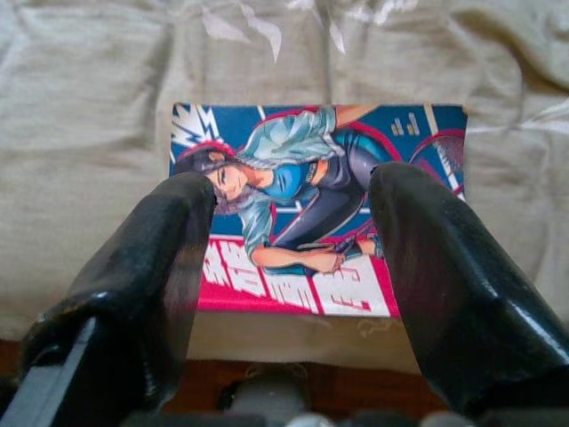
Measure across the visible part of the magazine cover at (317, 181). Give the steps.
True size ≈ 14.3 cm
Opposite edges: (317, 313), (318, 106)
Size in pixels = √((318 - 317)² + (313 - 106)²) = 207 px
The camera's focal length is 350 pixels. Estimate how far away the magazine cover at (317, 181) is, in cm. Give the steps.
Distance from the camera = focal length · true size / size in pixels = 350 · 14.3 / 207 = 24.2 cm
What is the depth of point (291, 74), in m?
0.263
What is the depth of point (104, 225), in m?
0.262
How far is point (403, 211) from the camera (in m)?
0.079
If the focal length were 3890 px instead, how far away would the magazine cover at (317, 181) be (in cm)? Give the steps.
Distance from the camera = focal length · true size / size in pixels = 3890 · 14.3 / 207 = 268.7 cm
